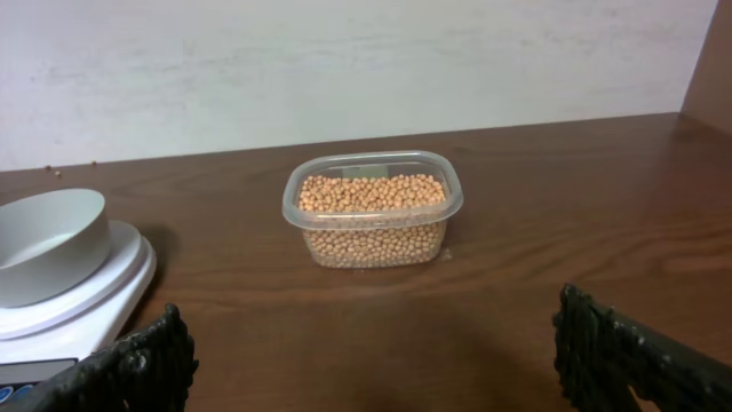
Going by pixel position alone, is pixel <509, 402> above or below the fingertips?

Below

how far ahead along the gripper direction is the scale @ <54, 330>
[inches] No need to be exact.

Around 6in

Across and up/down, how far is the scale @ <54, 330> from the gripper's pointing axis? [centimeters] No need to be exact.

24cm to the left and 14cm down

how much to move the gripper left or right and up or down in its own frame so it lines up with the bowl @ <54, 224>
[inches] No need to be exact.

12in to the left and 4in down

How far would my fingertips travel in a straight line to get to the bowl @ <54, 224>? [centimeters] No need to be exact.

Around 39cm

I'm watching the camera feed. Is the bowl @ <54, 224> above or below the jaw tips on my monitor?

Above

